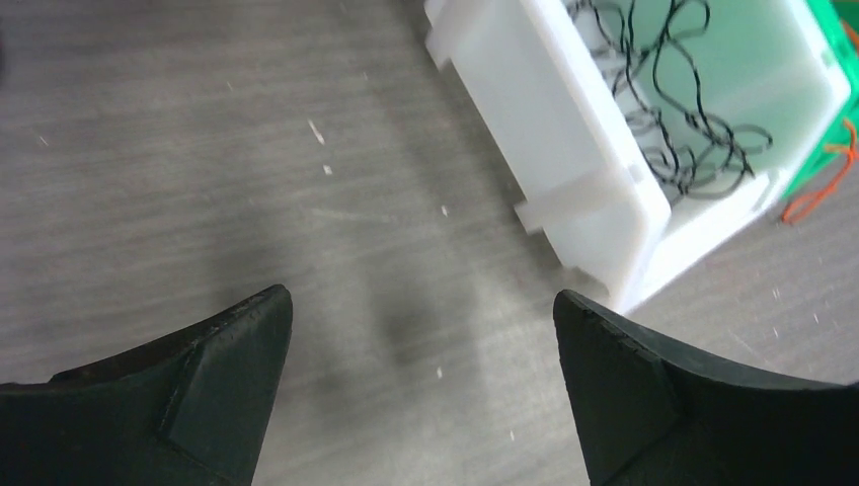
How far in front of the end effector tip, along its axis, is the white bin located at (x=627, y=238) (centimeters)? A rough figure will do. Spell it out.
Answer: two centimetres
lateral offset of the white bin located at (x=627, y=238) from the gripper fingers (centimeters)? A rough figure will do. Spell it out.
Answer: right: seven centimetres
